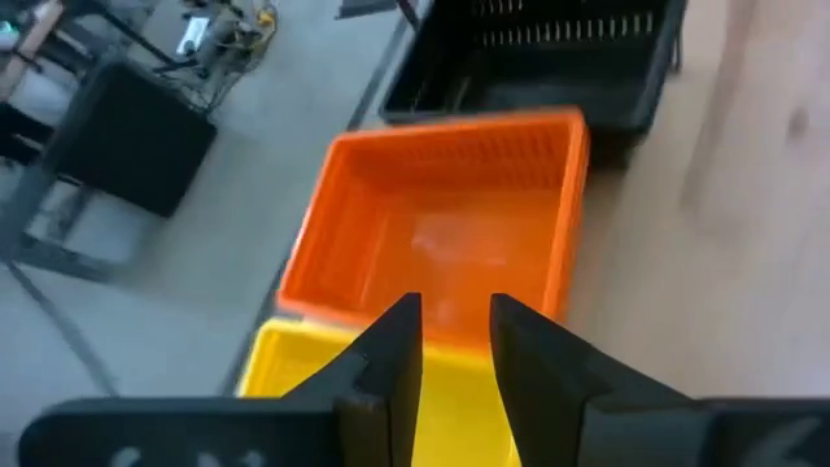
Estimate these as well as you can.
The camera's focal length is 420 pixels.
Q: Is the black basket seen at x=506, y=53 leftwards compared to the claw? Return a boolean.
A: False
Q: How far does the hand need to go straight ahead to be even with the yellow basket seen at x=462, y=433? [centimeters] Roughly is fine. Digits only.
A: 11
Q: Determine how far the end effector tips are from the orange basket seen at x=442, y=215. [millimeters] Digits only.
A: 225
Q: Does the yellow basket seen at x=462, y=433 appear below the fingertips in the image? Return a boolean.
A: True
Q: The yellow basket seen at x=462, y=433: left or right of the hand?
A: right
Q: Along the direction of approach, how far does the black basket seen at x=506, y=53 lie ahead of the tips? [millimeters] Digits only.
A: 318
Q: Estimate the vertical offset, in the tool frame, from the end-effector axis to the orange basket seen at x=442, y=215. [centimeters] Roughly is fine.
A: 4 down
